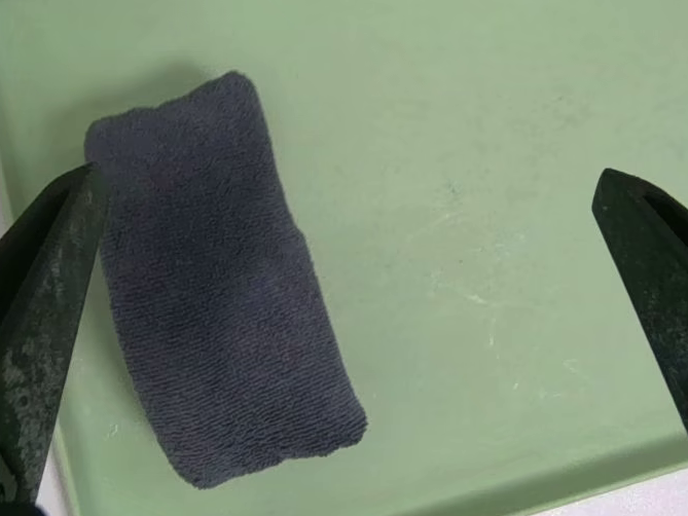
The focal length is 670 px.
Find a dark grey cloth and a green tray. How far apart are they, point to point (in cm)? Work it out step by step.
Dark grey cloth: pixel (218, 308), depth: about 19.8 cm
Green tray: pixel (519, 10), depth: about 26.1 cm
Offset in the image plane: about 15.5 cm
Depth offset = 26.1 - 19.8 = 6.3 cm
Straight-line distance = sqrt(offset in the image plane^2 + depth offset^2) = sqrt(15.5^2 + 6.3^2) = 16.7 cm
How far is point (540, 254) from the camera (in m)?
0.26
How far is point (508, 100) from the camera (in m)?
0.26
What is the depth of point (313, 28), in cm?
25.0
